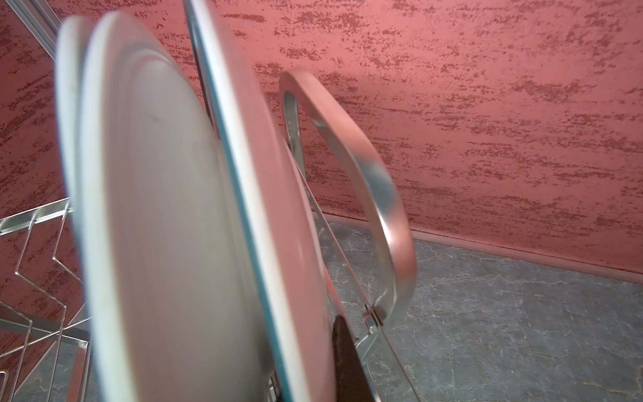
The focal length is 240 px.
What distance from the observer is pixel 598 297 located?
443mm

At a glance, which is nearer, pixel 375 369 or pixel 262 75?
pixel 262 75

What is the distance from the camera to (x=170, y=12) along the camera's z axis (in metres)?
0.332

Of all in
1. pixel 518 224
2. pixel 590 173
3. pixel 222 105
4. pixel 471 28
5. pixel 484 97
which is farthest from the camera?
pixel 518 224

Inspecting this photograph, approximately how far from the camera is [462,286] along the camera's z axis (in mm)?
466

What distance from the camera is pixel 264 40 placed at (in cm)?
32.5

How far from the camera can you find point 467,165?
0.390m

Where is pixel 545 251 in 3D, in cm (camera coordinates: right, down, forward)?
(46.0, 9.8, 49.4)

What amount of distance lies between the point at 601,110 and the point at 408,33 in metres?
0.250

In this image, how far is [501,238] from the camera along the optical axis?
50.3 cm

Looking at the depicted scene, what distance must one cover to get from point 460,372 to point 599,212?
337mm

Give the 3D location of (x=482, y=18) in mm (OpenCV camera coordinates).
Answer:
(171, -181, 250)

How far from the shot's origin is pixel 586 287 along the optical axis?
45.5 cm

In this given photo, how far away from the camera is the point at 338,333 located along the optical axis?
82mm

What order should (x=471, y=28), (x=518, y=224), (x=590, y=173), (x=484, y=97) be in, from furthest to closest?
1. (x=518, y=224)
2. (x=590, y=173)
3. (x=484, y=97)
4. (x=471, y=28)

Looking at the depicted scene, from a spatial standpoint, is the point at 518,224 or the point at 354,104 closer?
the point at 354,104

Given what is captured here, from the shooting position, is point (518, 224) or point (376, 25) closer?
point (376, 25)

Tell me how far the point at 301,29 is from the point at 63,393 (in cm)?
65.1

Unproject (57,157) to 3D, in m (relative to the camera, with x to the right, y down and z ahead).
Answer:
(-0.494, -0.077, 0.444)

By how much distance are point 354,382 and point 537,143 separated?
1.376 feet

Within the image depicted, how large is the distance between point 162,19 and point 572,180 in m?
0.654

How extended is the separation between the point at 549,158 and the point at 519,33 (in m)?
0.188

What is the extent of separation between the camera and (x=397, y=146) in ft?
1.302
